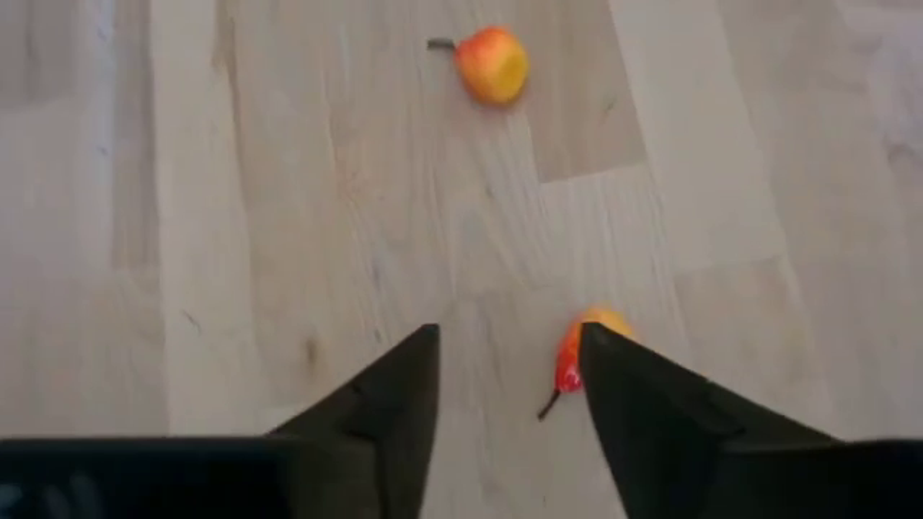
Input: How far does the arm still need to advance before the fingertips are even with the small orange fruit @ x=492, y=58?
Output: The small orange fruit @ x=492, y=58: 4.6 in.
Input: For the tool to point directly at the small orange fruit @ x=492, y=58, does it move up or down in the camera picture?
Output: Go up.
